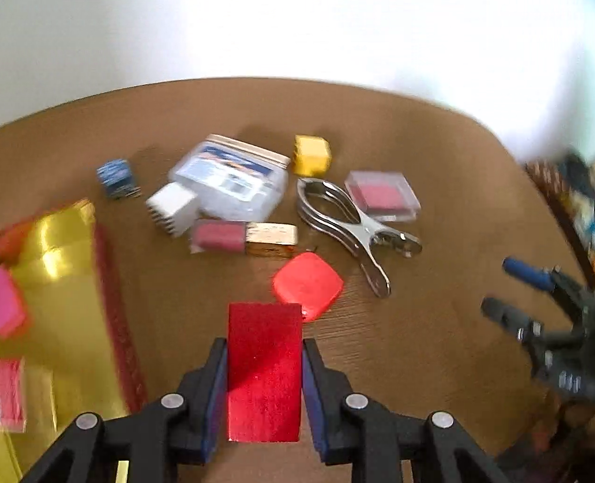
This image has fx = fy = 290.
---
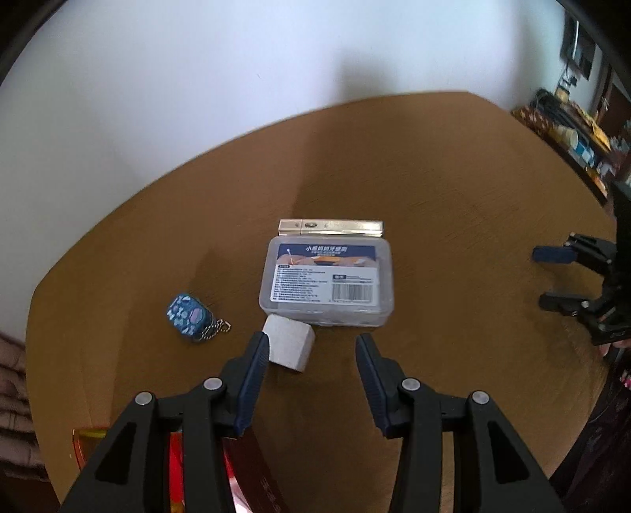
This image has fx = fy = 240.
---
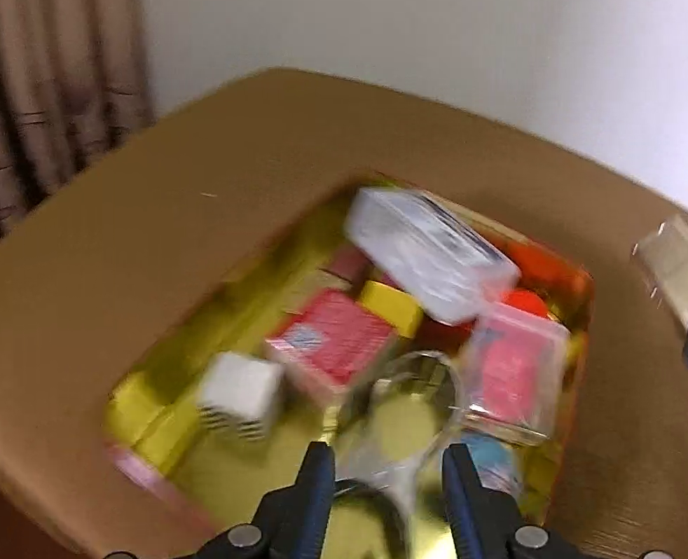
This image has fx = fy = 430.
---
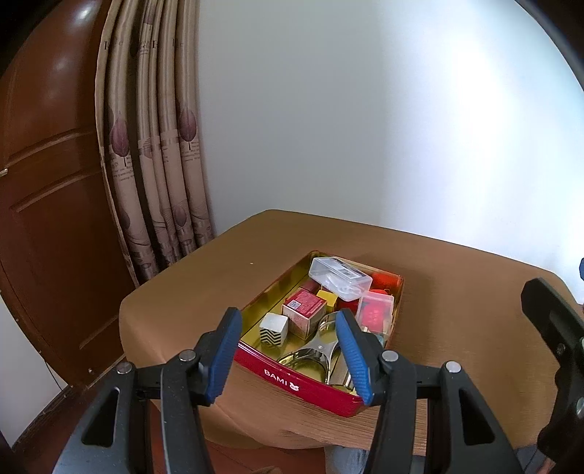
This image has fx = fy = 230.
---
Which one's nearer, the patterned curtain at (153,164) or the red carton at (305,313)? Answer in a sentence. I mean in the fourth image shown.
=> The nearer one is the red carton.
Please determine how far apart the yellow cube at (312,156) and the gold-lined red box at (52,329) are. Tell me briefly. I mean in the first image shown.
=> roughly 286 mm
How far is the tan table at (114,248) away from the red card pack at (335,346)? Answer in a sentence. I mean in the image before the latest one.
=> That's roughly 224 mm.
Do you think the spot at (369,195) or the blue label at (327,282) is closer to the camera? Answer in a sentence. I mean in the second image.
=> It looks like the blue label at (327,282) is nearer.
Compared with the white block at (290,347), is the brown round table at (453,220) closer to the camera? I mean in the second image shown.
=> nope
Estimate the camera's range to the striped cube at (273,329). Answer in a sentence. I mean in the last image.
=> It's about 282 mm away.
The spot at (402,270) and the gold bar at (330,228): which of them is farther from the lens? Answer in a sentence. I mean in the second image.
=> I'd go with the spot at (402,270).
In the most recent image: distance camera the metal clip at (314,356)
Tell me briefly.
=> 252 mm, roughly.
